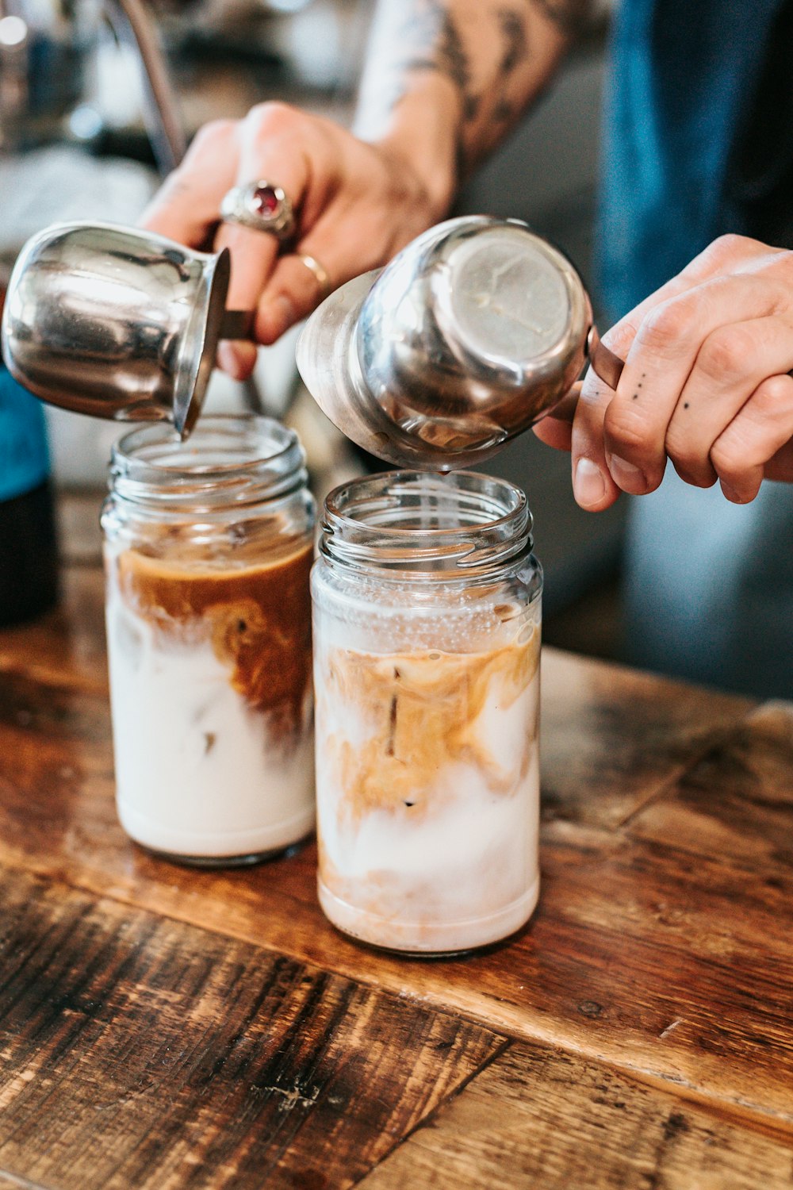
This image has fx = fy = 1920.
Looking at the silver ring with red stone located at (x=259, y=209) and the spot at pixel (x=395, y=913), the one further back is the silver ring with red stone located at (x=259, y=209).
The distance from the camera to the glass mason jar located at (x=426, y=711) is 0.57 meters.
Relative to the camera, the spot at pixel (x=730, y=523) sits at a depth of 0.94 meters.
